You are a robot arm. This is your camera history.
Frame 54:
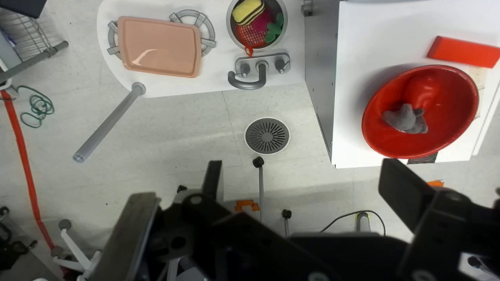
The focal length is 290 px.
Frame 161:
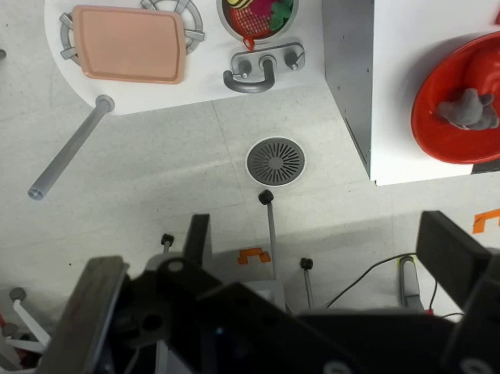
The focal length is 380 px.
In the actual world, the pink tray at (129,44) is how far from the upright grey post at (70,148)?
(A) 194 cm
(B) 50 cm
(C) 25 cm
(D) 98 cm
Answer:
C
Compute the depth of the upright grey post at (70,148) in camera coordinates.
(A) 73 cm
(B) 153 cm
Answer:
A
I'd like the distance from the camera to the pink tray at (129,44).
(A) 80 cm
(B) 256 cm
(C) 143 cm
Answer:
A
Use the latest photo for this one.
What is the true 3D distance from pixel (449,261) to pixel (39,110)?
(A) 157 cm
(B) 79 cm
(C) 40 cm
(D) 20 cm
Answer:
A
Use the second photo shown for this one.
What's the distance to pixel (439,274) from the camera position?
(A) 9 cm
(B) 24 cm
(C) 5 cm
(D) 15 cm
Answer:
D
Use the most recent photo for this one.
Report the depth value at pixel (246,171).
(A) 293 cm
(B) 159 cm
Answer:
B
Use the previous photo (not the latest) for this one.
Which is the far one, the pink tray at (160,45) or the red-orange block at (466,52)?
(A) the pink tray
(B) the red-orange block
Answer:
A
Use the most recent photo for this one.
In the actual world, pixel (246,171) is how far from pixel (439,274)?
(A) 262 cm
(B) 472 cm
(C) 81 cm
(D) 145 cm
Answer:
D
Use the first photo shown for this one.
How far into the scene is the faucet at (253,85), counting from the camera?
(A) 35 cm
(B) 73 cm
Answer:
B
